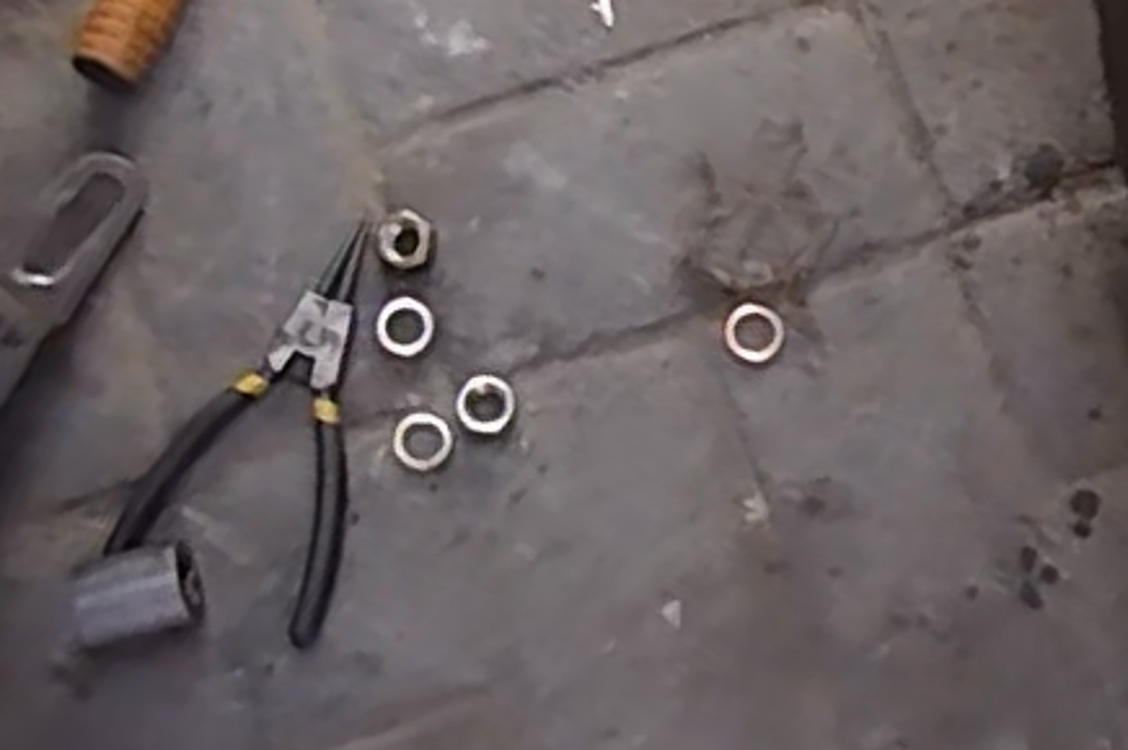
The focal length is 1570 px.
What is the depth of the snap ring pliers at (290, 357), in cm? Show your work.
Edges: (354, 230), (316, 639)
Actual size across the line of sight ~ 14.9 cm
Size in the image = sqrt((354 - 316)**2 + (639 - 230)**2) = 411 px
Depth = focal length * actual size / size in the image = 1570 * 14.9 / 411 = 56.9 cm
